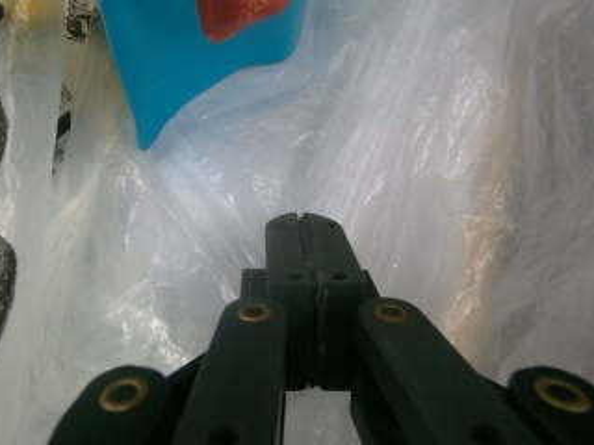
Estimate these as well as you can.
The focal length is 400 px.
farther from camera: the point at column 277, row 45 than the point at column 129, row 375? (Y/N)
Y
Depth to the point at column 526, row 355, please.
approx. 112 millimeters
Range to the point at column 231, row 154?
approx. 128 millimeters
